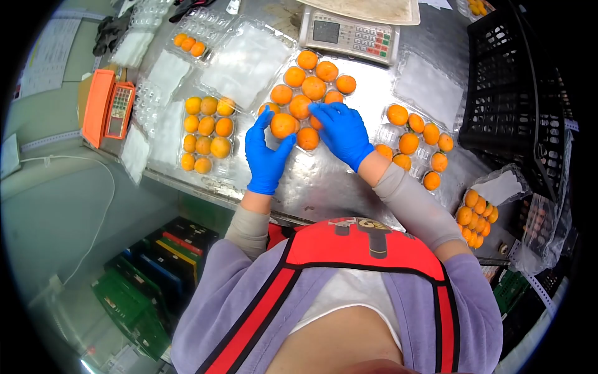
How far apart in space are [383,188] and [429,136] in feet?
0.643

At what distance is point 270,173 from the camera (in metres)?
0.355

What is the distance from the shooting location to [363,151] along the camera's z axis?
1.130 feet

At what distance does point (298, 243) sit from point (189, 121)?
0.425m

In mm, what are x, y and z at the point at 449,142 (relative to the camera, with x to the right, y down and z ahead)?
(396, -103, 350)

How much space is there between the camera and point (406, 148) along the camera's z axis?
0.384m

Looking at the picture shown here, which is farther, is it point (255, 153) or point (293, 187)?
point (293, 187)

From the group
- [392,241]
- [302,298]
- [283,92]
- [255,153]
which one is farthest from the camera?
[283,92]

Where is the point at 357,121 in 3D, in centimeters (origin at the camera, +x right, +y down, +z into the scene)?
(12.9, -12.2, 34.7)

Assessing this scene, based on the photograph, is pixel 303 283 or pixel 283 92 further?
pixel 283 92

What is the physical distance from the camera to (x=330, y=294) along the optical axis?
0.185 m

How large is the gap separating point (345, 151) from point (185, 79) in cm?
49.0

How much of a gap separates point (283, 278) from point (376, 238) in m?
0.137

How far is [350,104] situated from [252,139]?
241 millimetres

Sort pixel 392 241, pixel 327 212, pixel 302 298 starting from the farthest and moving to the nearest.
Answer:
pixel 327 212
pixel 392 241
pixel 302 298

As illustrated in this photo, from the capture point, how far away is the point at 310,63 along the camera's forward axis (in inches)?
14.85

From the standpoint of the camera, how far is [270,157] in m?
0.350

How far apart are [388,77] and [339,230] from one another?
15.92 inches

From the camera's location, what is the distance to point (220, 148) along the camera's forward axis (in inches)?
16.98

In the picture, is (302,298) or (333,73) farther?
(333,73)

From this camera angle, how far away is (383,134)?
417 millimetres

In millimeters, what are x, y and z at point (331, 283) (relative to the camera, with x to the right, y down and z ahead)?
(47, 114, 196)

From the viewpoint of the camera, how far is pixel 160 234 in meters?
1.197
